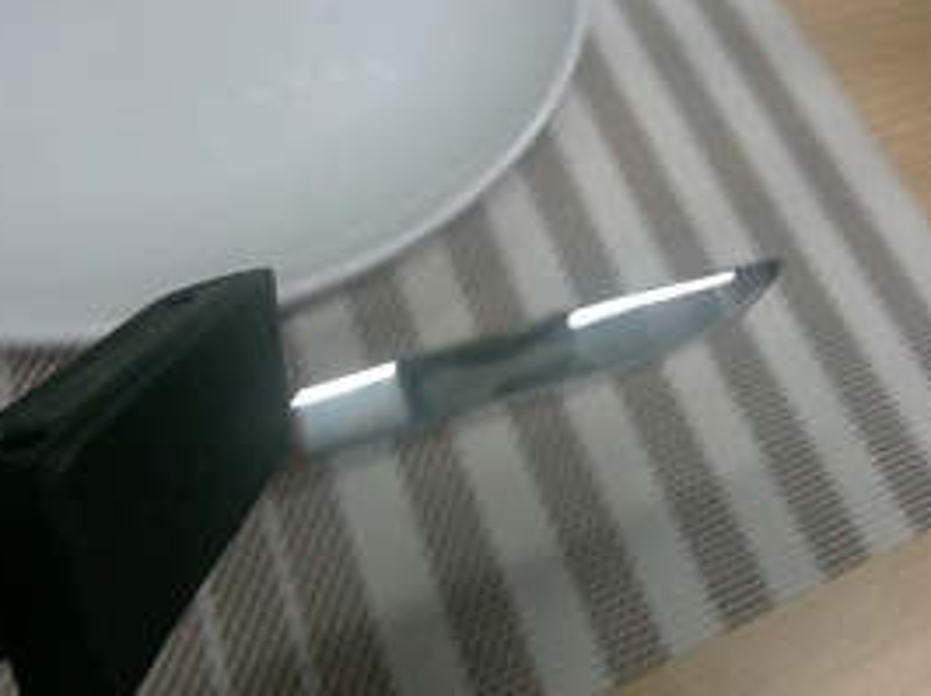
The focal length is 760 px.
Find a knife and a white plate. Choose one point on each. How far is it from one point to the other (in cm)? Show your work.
Knife: pixel (414, 389), depth ≈ 14.5 cm
White plate: pixel (204, 64), depth ≈ 17.4 cm
Gap across the image ≈ 8.9 cm
Depth gap = 17.4 - 14.5 = 2.9 cm
Total distance = √(gap across the image² + depth gap²) = √(8.9² + 2.9²) = 9.4 cm
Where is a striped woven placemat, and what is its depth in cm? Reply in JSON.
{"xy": [512, 554], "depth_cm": 13.7}
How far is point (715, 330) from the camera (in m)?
0.165
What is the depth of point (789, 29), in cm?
21.5
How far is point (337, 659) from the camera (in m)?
0.124
